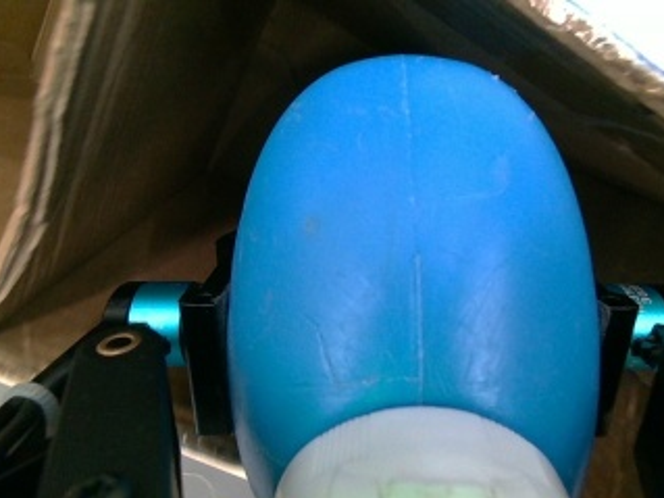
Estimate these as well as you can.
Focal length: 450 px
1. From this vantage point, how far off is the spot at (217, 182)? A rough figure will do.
approx. 22 cm
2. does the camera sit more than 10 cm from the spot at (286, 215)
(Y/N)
N
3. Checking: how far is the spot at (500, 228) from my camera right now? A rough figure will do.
approx. 7 cm
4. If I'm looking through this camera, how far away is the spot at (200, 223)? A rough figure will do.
approx. 17 cm
